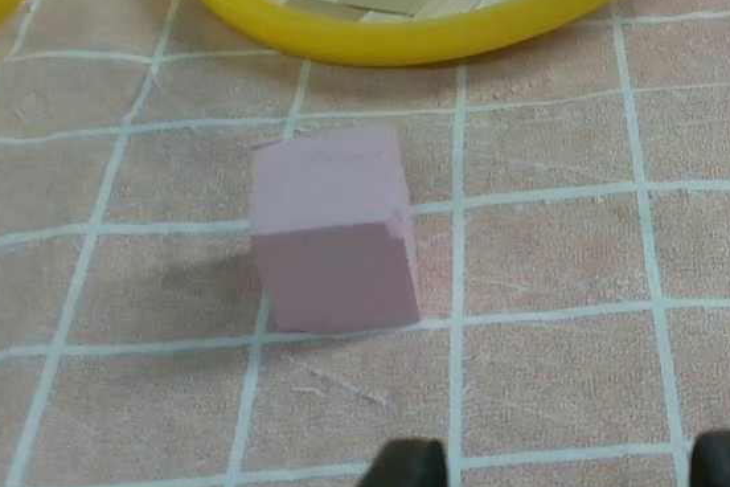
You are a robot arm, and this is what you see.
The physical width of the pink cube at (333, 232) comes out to 0.04 m.
